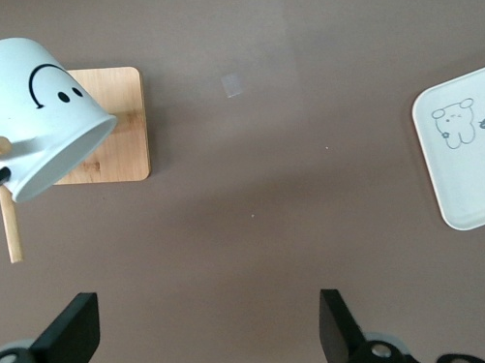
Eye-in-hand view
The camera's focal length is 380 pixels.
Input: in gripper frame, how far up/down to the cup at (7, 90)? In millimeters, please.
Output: up 99 mm
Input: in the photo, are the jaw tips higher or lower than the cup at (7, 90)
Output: lower
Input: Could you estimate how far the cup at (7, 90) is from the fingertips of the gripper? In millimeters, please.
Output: 192 mm
